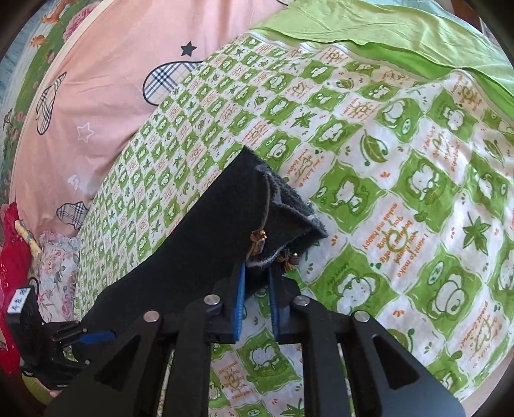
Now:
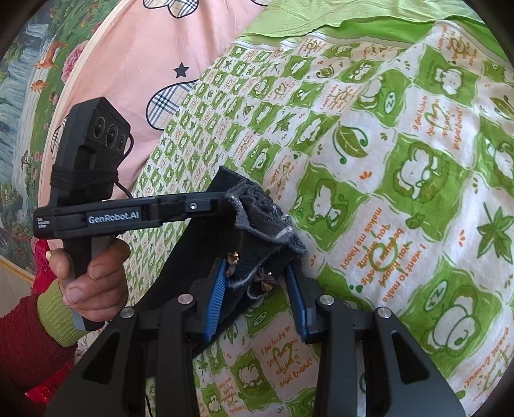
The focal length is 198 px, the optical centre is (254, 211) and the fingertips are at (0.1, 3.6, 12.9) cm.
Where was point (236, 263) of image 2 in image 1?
[263, 241]
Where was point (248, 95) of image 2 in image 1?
[261, 86]
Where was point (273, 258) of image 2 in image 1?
[299, 239]
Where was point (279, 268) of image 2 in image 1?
[303, 248]
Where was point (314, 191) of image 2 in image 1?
[338, 184]
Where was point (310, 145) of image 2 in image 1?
[333, 145]
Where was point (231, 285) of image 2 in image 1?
[257, 264]
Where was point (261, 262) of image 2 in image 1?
[288, 243]
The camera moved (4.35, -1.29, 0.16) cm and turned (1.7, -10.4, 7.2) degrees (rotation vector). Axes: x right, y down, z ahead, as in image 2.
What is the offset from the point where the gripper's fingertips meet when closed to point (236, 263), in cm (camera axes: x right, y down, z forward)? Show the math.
In image 1: (263, 241)
Lens distortion: small
Corrected for the turn = (263, 241) rotated by (-1.7, 10.4, -7.2) degrees = (304, 244)
Parallax in x = 304 - 236 = 68 px
Pixels from centre = 304 - 254 = 50 px
Depth = (focal length · move right - pixels from centre · move ahead) / parallax = (198 · 4.35 - 50 · 0.16) / 68 = (861.3 - 8) / 68 = 853.3 / 68 = 12.5 cm
Right of the camera = (x - centre x) · depth / focal length = (236 - 254) · 12.5 / 198 = -1.1 cm
Down from the camera = (y - centre y) · depth / focal length = (263 - 211) · 12.5 / 198 = 3.3 cm
From the fingertips = (right, down, depth) - fingertips = (-1.1, 3.3, 12.5) - (0.1, 3.6, 12.9) = (-1.2, -0.3, -0.4) cm
Is that point where the fingertips would close? yes
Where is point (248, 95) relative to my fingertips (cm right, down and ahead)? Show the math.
In image 1: (261, 86)
Lens distortion: large, but it mostly cancels out here
Corrected for the turn = (261, 86) rotated by (-1.7, 10.4, -7.2) degrees = (282, 90)
Parallax in x = 282 - 248 = 34 px
Pixels from centre = 282 - 254 = 28 px
Depth = (focal length · move right - pixels from centre · move ahead) / parallax = (198 · 4.35 - 28 · 0.16) / 34 = (861.3 - 4.48) / 34 = 856.82 / 34 = 25.2 cm
Right of the camera ≈ -1.0 cm
Down from the camera ≈ -17.0 cm
From the fingertips = (right, down, depth) - fingertips = (-1.0, -17.0, 25.2) - (0.1, 3.6, 12.9) = (-1.1, -20.6, 12.3) cm
Is that point where the fingertips would close? no
